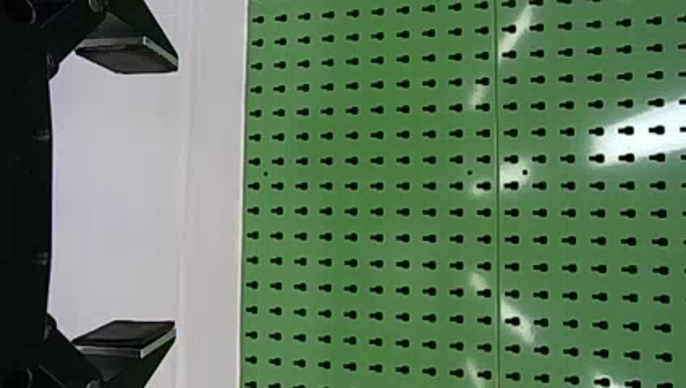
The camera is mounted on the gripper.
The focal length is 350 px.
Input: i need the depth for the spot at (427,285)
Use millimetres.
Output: 654 millimetres
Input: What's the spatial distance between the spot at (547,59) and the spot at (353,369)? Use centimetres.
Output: 69.0 centimetres
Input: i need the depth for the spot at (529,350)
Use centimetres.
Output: 62.4 centimetres
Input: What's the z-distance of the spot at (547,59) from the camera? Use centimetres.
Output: 64.1 centimetres
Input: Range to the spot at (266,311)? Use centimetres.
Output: 69.1 centimetres
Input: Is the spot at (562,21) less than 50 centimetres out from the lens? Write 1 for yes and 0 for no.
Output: 0
